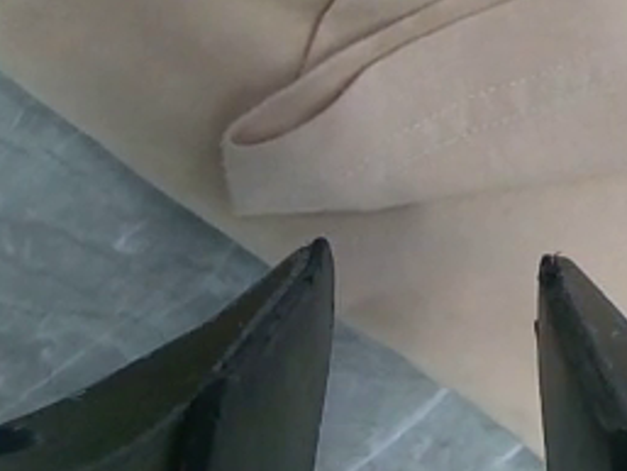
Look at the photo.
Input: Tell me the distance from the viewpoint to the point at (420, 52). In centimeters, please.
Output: 18.4 centimeters.
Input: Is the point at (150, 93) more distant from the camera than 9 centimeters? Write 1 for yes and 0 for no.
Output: 1
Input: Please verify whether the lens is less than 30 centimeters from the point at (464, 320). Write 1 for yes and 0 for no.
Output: 1
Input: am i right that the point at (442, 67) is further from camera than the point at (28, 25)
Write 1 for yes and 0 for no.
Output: 1
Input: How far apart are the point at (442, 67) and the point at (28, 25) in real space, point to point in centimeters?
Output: 7.5 centimeters.
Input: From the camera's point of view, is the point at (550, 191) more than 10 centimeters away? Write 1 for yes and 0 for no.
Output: 1
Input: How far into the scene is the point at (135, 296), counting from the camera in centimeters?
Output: 19.3 centimeters.
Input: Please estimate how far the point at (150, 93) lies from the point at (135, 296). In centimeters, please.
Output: 4.0 centimeters.
